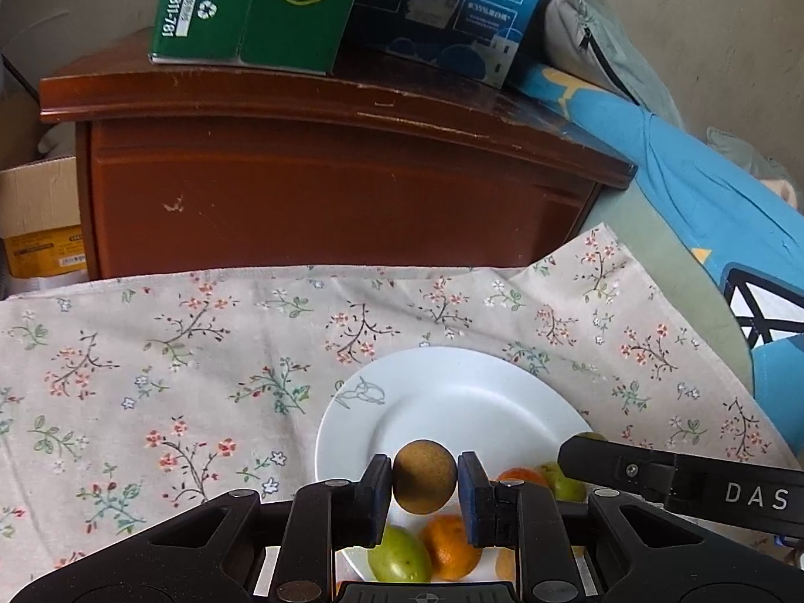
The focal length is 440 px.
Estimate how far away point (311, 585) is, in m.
0.062
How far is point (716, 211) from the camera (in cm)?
30.7
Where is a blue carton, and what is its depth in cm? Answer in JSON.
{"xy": [457, 0], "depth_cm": 38.0}
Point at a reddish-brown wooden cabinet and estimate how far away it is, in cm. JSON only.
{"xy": [322, 200], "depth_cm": 29.9}
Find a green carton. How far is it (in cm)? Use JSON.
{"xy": [251, 6], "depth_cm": 16.8}
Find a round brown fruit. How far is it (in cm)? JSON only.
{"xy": [423, 476], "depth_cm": 14.0}
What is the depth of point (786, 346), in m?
0.262
